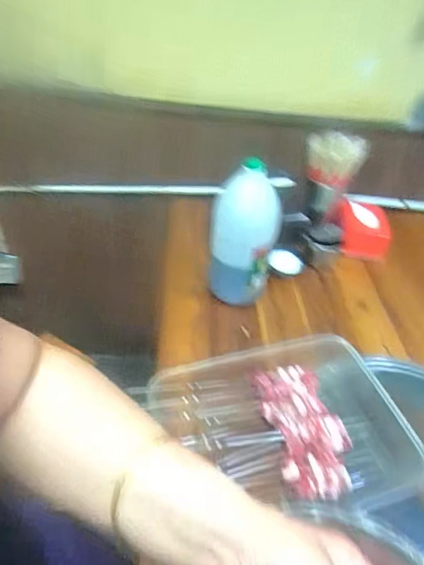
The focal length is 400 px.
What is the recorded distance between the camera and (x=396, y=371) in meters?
0.685

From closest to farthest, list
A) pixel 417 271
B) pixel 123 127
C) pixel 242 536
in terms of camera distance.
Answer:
pixel 242 536 → pixel 417 271 → pixel 123 127

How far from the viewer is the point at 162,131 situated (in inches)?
39.43

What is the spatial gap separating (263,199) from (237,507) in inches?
20.92

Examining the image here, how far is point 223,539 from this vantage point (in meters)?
0.259

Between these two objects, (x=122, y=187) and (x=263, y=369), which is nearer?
(x=263, y=369)

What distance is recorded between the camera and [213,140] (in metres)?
1.023

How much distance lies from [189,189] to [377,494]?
31.05 inches

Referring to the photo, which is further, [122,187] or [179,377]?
[122,187]

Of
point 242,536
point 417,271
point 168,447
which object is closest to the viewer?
point 242,536

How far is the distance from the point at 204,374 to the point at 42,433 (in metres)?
0.348

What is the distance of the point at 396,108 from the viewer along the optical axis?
97.3 centimetres

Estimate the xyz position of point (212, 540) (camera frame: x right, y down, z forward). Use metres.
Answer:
(0.001, 0.164, 0.260)

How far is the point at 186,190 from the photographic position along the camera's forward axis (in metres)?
1.052

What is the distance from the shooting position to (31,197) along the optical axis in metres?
1.104

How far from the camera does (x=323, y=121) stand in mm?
939

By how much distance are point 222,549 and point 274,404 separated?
0.352 meters

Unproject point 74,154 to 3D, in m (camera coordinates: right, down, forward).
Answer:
(-0.367, -0.343, 1.086)

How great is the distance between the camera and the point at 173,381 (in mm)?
605

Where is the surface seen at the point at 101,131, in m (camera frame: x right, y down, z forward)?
(-0.282, -0.387, 1.032)

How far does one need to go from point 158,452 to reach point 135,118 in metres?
0.860

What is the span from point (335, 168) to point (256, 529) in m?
0.749

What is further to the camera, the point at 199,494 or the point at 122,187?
the point at 122,187
